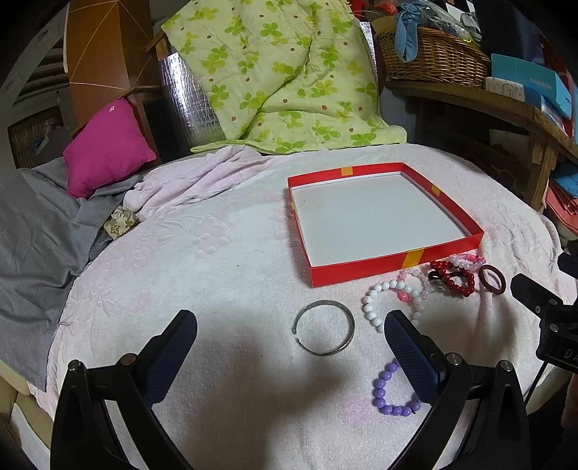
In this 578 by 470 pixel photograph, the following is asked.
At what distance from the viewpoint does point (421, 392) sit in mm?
61

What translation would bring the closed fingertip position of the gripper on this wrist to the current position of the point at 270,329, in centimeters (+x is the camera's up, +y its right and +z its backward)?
(-5.1, -1.9, -9.4)

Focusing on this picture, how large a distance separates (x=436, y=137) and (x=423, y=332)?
3.886ft

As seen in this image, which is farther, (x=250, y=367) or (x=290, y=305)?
(x=290, y=305)

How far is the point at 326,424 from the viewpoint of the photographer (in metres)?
0.143

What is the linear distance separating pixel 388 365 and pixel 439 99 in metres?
0.852

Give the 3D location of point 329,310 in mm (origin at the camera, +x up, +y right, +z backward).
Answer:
(-66, 44, -230)

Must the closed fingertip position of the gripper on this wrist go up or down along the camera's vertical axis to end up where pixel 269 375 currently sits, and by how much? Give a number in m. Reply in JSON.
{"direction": "down", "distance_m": 0.086}

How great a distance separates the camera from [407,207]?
0.334m

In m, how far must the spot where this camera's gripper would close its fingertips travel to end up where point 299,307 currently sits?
0.114

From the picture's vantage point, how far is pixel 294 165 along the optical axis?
1.925ft

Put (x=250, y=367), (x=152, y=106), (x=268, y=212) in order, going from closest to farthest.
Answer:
1. (x=250, y=367)
2. (x=268, y=212)
3. (x=152, y=106)

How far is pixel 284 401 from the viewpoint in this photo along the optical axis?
0.164m

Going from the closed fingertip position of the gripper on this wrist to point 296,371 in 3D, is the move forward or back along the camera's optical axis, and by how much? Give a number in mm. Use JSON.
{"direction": "forward", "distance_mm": 55}

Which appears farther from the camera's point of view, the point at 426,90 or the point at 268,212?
the point at 426,90

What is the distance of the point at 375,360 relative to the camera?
17.7 cm

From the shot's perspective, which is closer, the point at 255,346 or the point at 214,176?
the point at 255,346

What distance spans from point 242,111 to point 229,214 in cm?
61.3

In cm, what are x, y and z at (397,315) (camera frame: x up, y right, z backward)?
(-3.3, 5.4, -9.7)

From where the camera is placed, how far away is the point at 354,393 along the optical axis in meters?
0.159

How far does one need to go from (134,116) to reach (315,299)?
0.951m

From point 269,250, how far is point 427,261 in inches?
8.74

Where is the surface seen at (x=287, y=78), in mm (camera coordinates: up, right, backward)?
(713, -7, -731)

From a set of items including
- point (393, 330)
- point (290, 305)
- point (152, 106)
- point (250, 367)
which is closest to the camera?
point (393, 330)

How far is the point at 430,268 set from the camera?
0.237 metres

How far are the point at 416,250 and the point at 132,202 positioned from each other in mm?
735

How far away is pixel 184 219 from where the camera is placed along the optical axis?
0.462 meters
